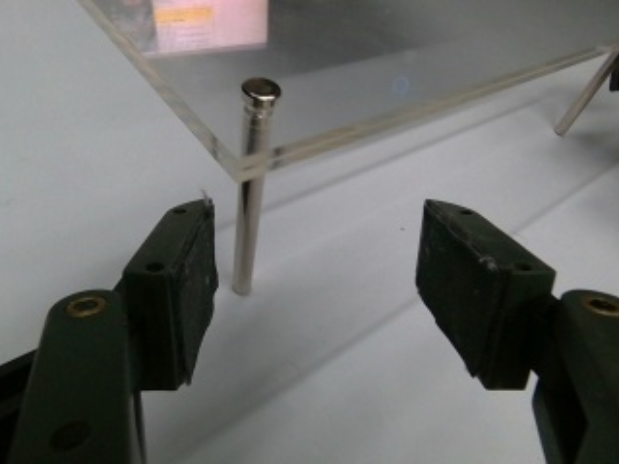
From the camera, how far is the surface at (x=289, y=296) (metres)? Answer: 0.136 m
From the camera, how far is the surface at (x=209, y=74) (metres)? Answer: 0.182 m
From the camera, how far is the surface at (x=256, y=95) (metres)? Answer: 0.081 m
From the camera, how far is the surface at (x=118, y=209) (metres)? Answer: 0.134 m
From the camera, how far is the surface at (x=322, y=408) (metres)? Answer: 0.120 m
From the camera, how far is the surface at (x=294, y=418) (metres)? Answer: 0.116 m
What's the camera's distance to the surface at (x=200, y=432) (metres)? Answer: 0.107 m
